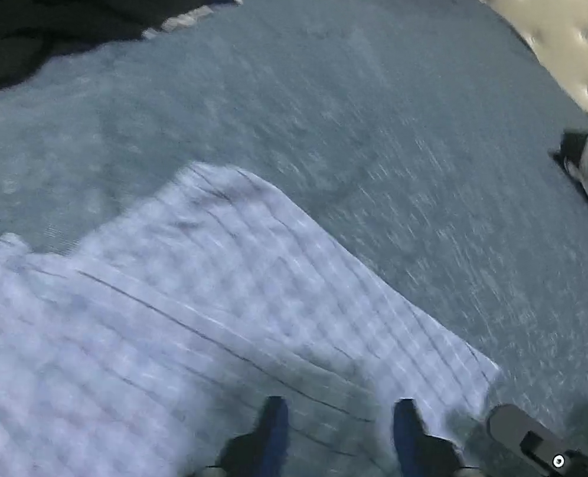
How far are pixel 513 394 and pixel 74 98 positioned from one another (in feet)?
1.43

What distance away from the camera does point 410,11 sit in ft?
1.90

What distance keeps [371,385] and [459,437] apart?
6.8 centimetres

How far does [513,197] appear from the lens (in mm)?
321

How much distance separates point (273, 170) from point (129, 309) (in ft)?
0.46

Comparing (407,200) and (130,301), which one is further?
(407,200)

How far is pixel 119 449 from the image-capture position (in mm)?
131

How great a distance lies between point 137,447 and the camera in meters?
0.13

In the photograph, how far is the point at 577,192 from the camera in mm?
371

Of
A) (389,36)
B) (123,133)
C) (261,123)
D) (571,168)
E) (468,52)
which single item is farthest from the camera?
(468,52)

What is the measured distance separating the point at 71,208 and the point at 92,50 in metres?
0.24

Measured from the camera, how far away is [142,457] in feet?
0.43

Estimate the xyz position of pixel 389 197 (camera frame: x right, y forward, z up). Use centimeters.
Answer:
(7.2, 27.2, 3.3)

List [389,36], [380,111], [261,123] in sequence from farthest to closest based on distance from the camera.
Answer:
[389,36] > [380,111] > [261,123]

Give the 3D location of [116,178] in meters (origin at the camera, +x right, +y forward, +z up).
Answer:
(-0.122, 0.229, 0.045)

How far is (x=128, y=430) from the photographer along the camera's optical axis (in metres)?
0.14

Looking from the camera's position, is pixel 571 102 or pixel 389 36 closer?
pixel 389 36

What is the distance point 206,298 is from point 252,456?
4.51 inches

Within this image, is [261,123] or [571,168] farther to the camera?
[571,168]

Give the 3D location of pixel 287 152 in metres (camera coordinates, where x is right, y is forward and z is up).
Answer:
(-0.006, 0.275, 0.066)

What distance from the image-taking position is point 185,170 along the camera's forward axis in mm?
228

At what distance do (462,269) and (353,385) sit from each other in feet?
0.43

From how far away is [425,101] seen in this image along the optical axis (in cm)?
37.8
